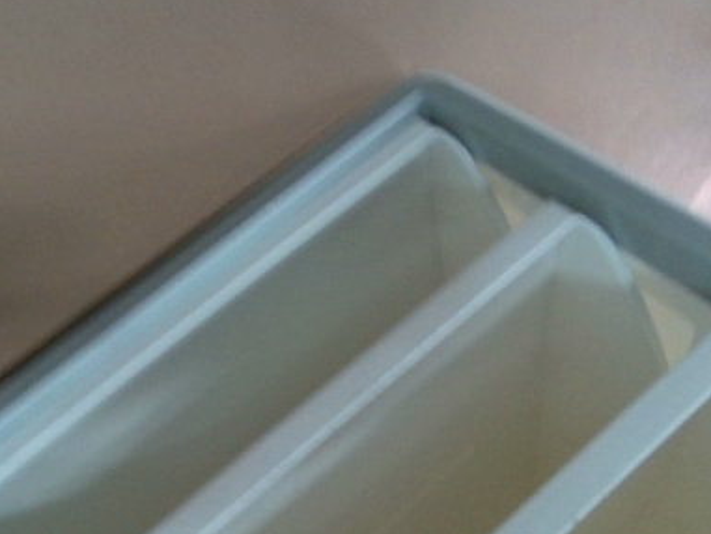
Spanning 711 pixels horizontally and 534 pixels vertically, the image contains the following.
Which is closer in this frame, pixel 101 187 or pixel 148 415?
pixel 101 187

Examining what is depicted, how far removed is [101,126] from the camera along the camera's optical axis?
0.700ft

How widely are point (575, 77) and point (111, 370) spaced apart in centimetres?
26.7

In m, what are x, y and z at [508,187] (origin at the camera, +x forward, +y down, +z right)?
(0.266, -0.028, 0.053)

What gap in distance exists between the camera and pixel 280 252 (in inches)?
10.11

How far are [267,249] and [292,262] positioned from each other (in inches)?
0.43

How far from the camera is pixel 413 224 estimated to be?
0.282 m

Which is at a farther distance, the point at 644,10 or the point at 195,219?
the point at 644,10

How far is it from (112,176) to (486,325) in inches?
5.06

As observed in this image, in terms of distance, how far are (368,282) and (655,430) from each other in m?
0.112

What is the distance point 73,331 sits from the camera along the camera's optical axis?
25.0 cm

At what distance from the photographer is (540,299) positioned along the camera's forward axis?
0.248 m

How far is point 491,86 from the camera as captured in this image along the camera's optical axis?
0.335 metres

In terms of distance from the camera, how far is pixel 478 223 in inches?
10.96

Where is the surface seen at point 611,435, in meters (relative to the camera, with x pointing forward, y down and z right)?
(0.212, 0.048, 0.072)

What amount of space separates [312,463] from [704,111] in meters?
0.398

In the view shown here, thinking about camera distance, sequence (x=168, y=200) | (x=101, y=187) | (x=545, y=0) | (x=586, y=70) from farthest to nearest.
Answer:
1. (x=586, y=70)
2. (x=545, y=0)
3. (x=168, y=200)
4. (x=101, y=187)

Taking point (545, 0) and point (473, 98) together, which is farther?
point (545, 0)

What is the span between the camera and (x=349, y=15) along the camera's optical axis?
0.255 m

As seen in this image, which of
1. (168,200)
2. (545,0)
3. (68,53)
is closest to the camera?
(68,53)

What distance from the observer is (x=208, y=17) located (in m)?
0.217

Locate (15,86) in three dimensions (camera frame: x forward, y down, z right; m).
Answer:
(0.188, -0.049, -0.092)

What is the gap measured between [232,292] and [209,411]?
0.156 feet
